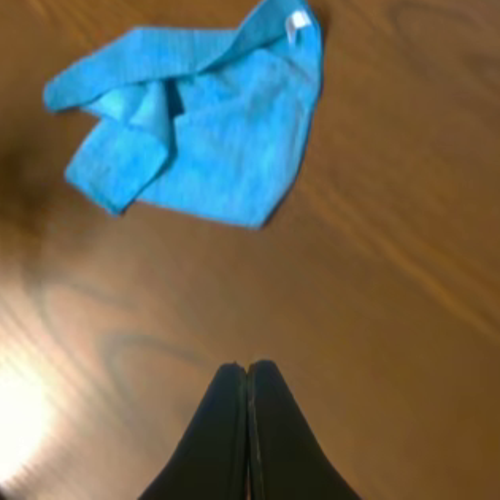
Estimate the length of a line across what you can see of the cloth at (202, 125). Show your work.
Physical size ≈ 26.4 cm
Edges: (70, 162), (317, 94)
Size in the image = √((317 − 70)² + (162 − 94)²) = 256 px
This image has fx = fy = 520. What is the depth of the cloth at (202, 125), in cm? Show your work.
Distance from the camera = focal length × physical size / size in the image = 520 × 26.4 / 256 = 53.6 cm
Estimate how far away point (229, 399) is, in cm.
7.7
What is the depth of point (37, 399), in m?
0.482
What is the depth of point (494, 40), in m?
0.558
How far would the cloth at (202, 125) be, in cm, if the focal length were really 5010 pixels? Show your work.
Distance from the camera = focal length × physical size / size in the image = 5010 × 26.4 / 256 = 516.7 cm
